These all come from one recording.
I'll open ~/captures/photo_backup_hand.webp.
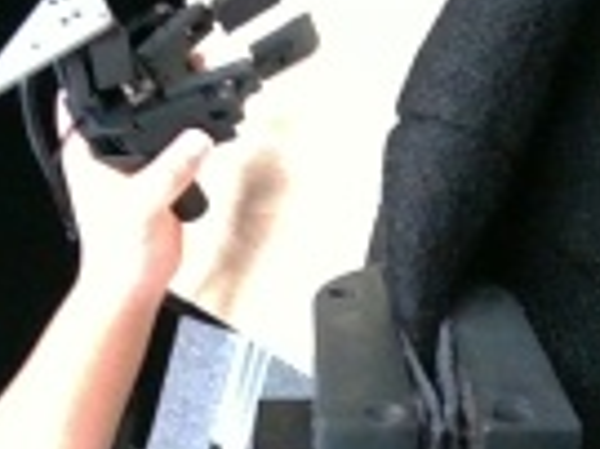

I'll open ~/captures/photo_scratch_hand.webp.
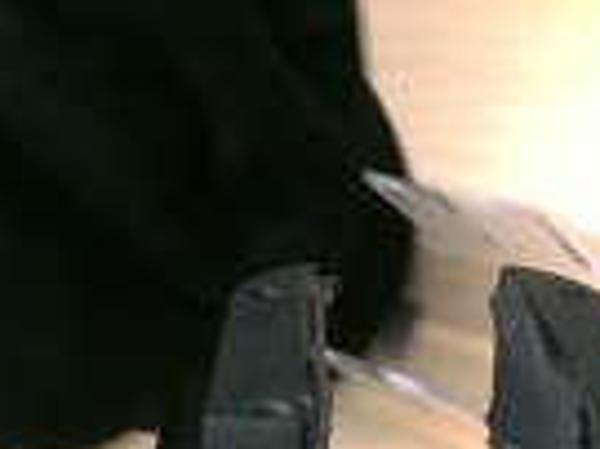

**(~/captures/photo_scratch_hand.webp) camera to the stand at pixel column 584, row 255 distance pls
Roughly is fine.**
364 millimetres

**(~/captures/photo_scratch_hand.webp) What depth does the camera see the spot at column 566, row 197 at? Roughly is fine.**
379 millimetres

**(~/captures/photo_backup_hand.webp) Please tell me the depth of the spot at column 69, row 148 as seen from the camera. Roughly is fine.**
537 millimetres

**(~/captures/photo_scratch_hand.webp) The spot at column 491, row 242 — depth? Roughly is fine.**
388 millimetres

